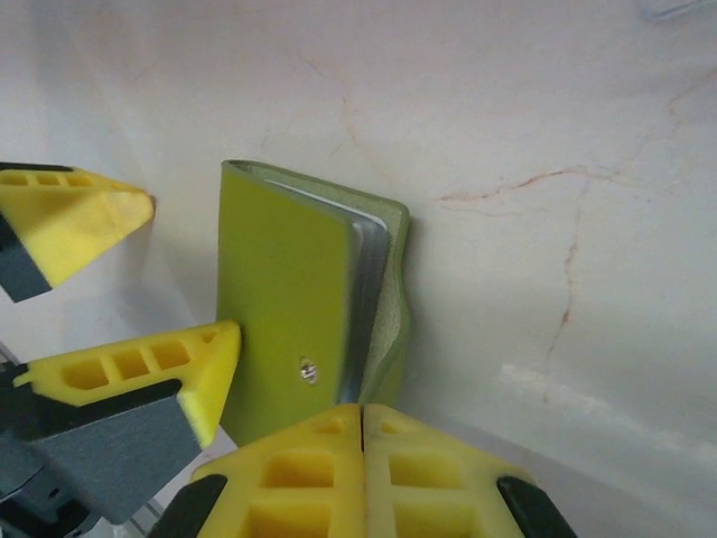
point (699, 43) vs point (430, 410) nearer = point (699, 43)
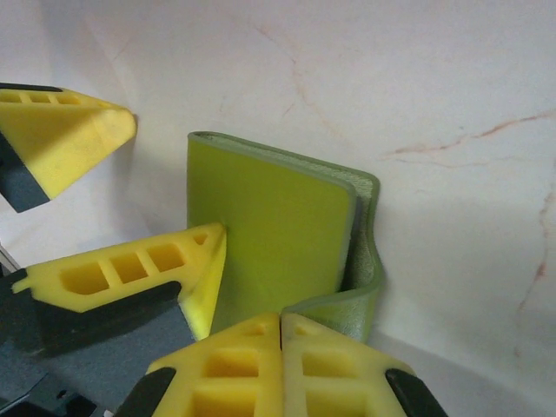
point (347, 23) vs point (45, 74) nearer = point (347, 23)
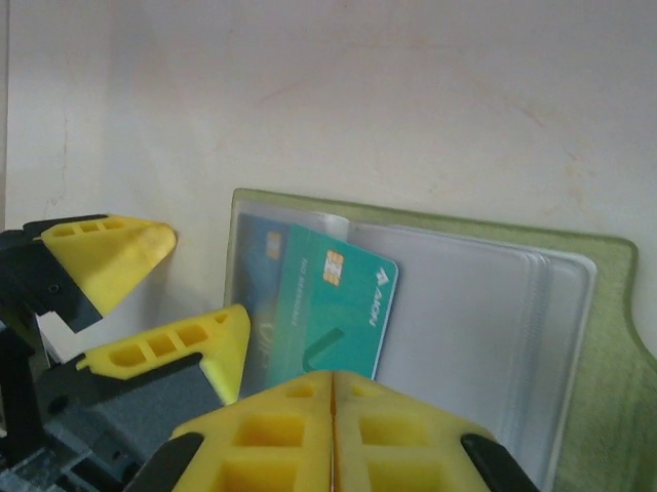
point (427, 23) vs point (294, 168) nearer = point (427, 23)
